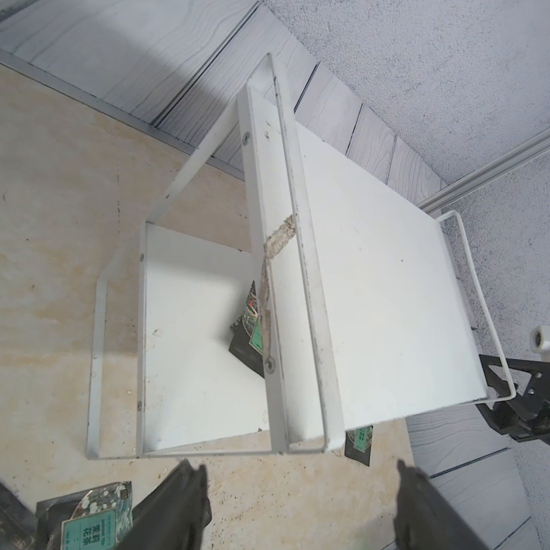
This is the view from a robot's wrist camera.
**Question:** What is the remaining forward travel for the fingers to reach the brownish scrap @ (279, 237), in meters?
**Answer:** 0.110

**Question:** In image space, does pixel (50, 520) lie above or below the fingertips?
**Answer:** below

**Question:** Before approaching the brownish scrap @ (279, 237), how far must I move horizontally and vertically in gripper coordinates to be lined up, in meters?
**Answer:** left 0.006 and up 0.033

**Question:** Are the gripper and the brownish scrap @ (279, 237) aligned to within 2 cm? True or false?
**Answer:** false

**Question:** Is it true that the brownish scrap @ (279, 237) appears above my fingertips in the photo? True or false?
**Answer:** true

